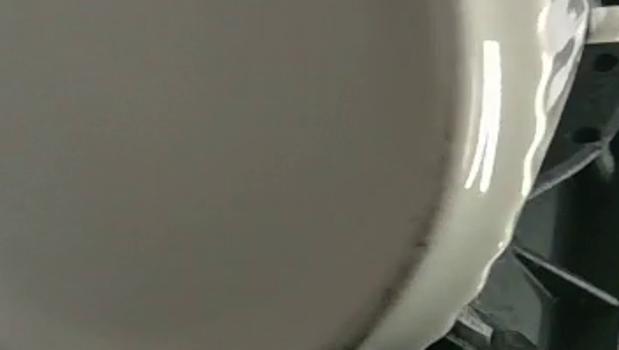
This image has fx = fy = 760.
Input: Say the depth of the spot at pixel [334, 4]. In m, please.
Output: Its depth is about 0.077 metres.
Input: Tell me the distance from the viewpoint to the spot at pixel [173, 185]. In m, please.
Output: That's 0.088 metres.
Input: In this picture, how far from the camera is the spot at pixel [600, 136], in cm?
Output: Approximately 18.9 centimetres.
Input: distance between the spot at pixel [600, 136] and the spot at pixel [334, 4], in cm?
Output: I'd say 13.3 centimetres.
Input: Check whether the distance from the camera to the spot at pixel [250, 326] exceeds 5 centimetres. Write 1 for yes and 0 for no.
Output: 1
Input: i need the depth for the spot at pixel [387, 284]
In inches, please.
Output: Around 3.1 inches.
